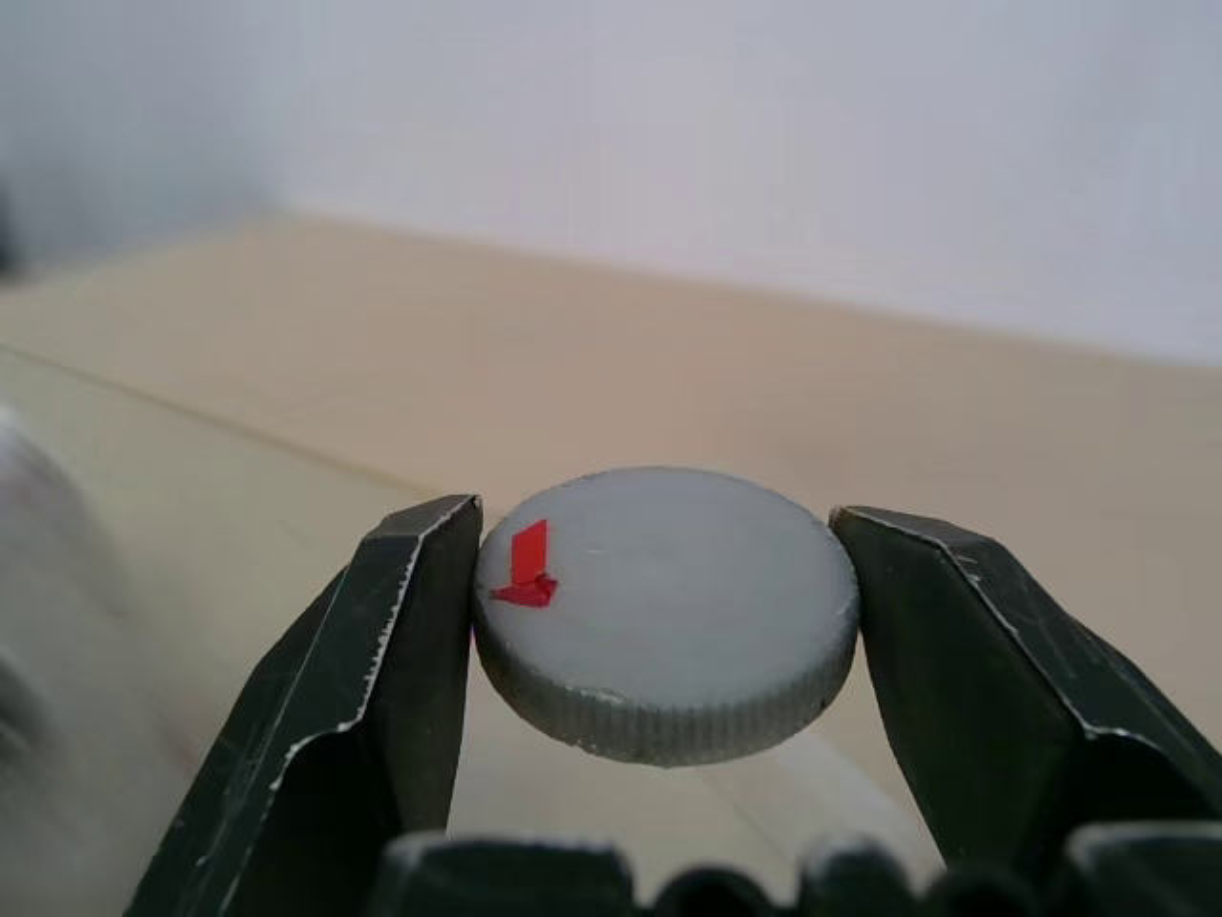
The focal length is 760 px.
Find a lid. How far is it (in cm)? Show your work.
Position in the image: (663, 612)
Edges: (476, 618), (858, 618)
Size in pixels = 858 - 476 = 382 px
Real size ≈ 4.3 cm
Depth = focal length × real size / size in pixels = 760 × 4.3 / 382 = 8.6 cm
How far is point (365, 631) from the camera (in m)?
0.06
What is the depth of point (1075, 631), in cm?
6.4
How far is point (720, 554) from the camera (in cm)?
9.4
